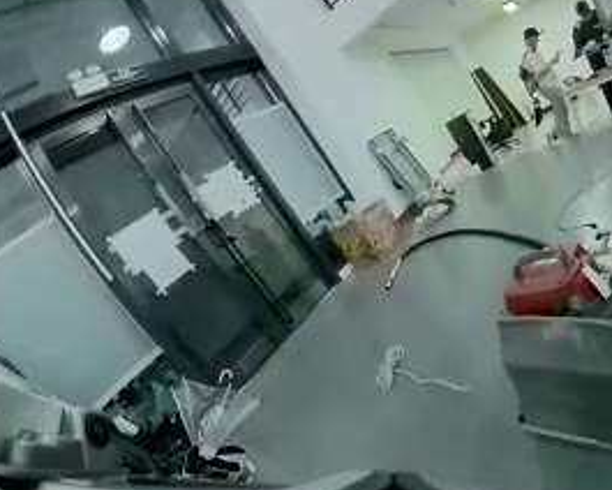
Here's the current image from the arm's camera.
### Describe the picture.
A tilted view of an indoor space with dark-framed glass doors, a cardboard box, a white cord and a black hose on a grey floor, a red-topped machine on the right, and people in the background.

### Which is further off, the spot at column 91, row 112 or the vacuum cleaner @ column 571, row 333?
spot at column 91, row 112

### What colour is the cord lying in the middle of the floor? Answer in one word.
White

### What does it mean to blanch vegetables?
Boil briefly, then cool in ice water.

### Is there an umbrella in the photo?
Yes, a clear umbrella with a curved handle is near the bottom left.

